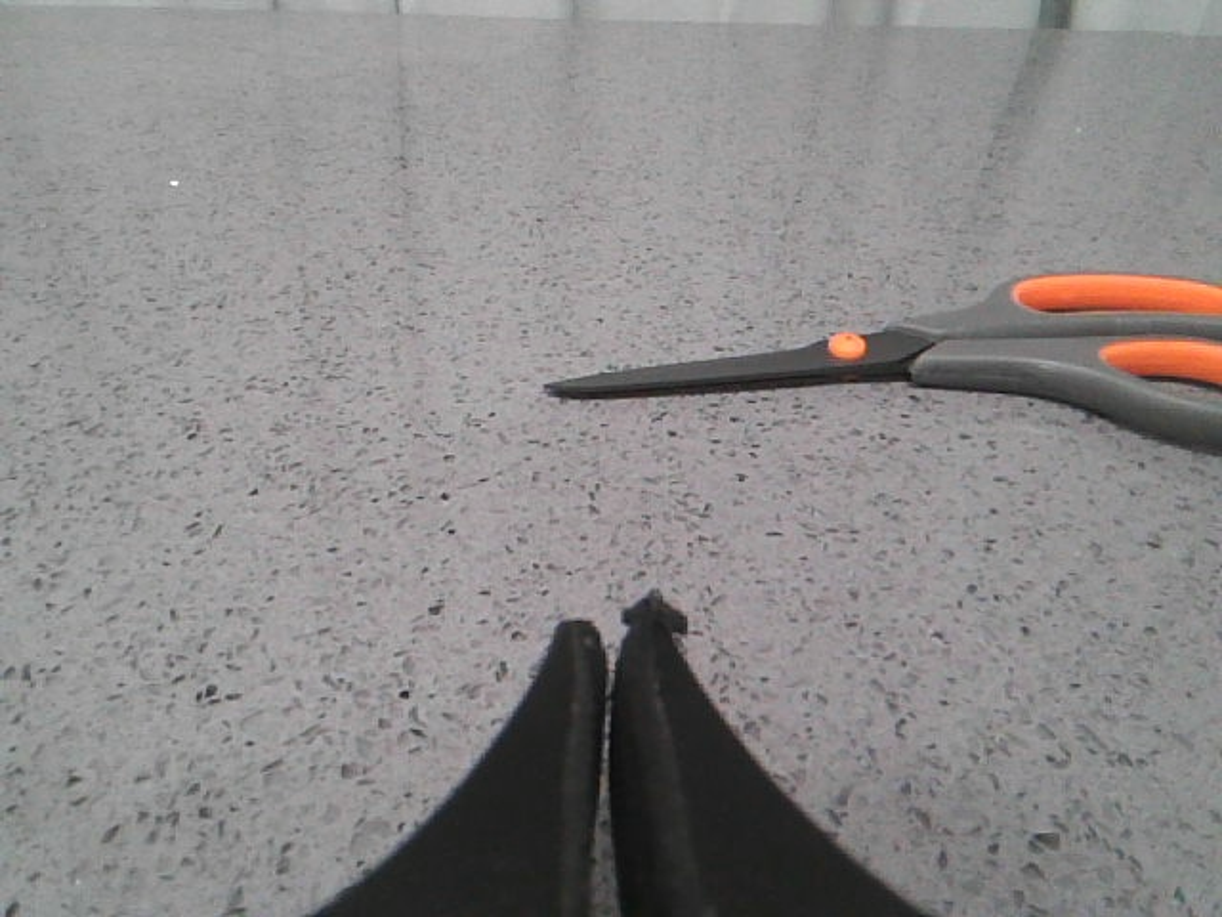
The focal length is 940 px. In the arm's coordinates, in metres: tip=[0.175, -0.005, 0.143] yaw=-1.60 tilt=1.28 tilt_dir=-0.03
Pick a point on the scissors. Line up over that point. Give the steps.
Scissors: at (1079, 339)
Where the gripper would land: (599, 864)
Offset right in the picture ≈ 0.128 m
Offset up in the picture ≈ 0.145 m
Picture right, in the arm's axes = (cos(yaw), sin(yaw)) = (cos(-1.60), sin(-1.60)) = (-0.029, -1.000)
Picture up, in the arm's axes = (-sin(yaw), cos(yaw)) = (1.000, -0.029)
Move = offset right · picture right + offset up · picture up = 0.128 · (-0.029, -1.000) + 0.145 · (1.000, -0.029) = (0.141, -0.132) m
Target = tip + move = (0.175, -0.005) + (0.141, -0.132) = (0.316, -0.137) m
Distance to move = √(0.141² + (-0.132)²) = 0.193 m
Lined up already (within 0.02 m)? 0.193 ≥ 0.02, so no
